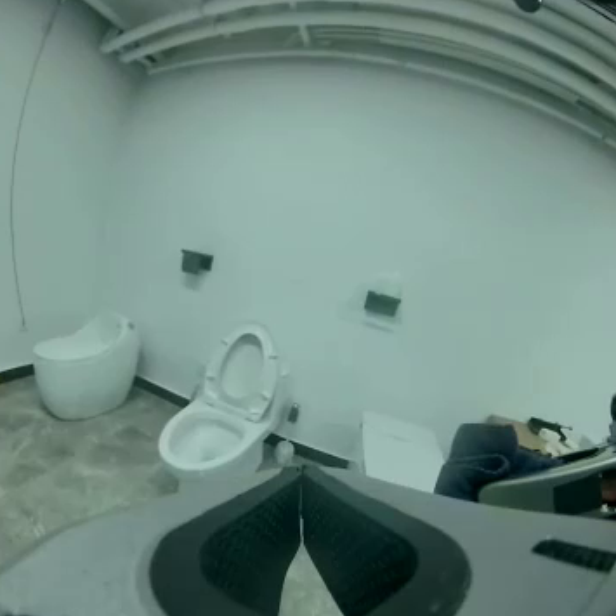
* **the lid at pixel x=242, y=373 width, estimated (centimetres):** 34.0
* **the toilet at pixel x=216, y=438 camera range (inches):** 47.3
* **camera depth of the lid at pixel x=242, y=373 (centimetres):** 126.7
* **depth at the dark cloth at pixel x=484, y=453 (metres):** 0.138
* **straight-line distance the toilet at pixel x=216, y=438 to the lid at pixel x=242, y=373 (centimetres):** 34.1
